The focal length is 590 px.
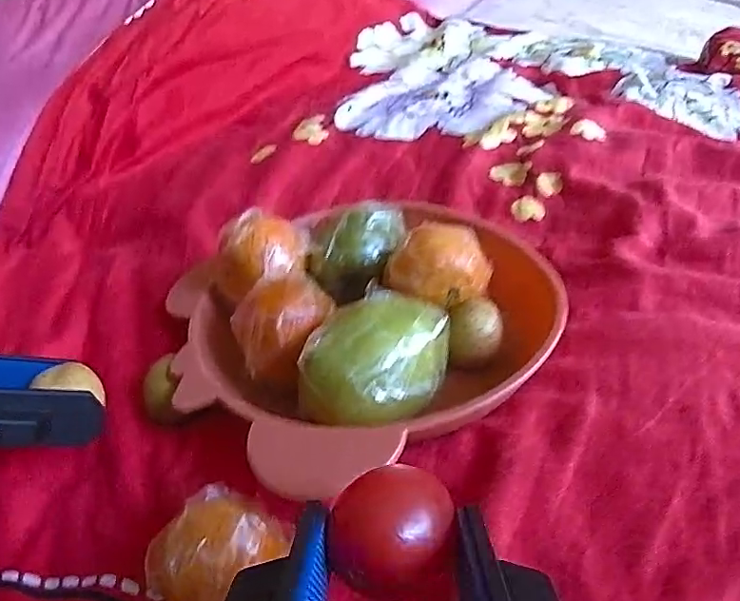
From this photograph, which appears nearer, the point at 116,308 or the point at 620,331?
the point at 620,331

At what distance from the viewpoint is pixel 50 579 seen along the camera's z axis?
163mm

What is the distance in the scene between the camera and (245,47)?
45.3 cm

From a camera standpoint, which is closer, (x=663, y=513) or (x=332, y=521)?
(x=332, y=521)

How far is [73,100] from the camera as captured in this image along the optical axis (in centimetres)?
39.7

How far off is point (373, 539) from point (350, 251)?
14.6 cm

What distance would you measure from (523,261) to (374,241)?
0.197ft

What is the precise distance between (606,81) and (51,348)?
0.399m

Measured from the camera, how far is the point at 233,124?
447 mm

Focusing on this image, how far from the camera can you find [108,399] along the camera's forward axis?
0.226 m

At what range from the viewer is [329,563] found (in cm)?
10.9

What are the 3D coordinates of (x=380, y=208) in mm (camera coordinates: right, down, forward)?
(5, -40, 252)

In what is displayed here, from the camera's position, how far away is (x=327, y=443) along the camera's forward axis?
0.161 m

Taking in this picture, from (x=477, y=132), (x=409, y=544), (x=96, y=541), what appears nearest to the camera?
(x=409, y=544)

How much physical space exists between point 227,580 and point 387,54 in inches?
19.67

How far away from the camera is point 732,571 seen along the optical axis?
0.116 meters

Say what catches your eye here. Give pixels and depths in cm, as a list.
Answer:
- red floral quilt [730,342]: 17.8 cm

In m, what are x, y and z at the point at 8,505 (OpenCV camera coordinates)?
(-0.142, 0.074, 0.185)
